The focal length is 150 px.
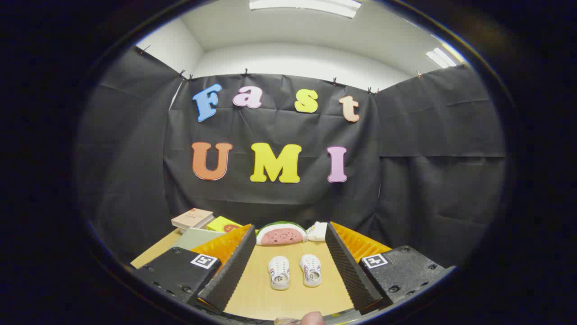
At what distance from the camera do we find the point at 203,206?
880mm

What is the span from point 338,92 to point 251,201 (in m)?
1.248

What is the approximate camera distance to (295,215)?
989 mm

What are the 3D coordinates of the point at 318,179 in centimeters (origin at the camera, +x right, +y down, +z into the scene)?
(18.1, 10.7, 102.7)

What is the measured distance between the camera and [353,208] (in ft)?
3.479

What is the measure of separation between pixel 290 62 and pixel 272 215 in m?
1.527

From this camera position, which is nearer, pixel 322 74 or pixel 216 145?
pixel 216 145

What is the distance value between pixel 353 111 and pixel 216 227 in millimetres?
1368

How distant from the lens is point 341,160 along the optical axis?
3.469 ft

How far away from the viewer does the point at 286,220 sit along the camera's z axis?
3.197 ft

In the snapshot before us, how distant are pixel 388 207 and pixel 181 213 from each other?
1.648m

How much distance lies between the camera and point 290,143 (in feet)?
3.300

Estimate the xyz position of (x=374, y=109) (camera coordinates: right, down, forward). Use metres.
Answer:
(0.758, -0.597, 1.089)

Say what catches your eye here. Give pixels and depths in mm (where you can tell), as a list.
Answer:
- tan table [252, 289]
- watermelon-slice cushion [281, 234]: 686 mm
- book [192, 218]: 627 mm

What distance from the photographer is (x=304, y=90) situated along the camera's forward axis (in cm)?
103.1

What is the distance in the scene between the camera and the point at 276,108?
99.6 cm

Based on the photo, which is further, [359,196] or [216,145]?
[359,196]
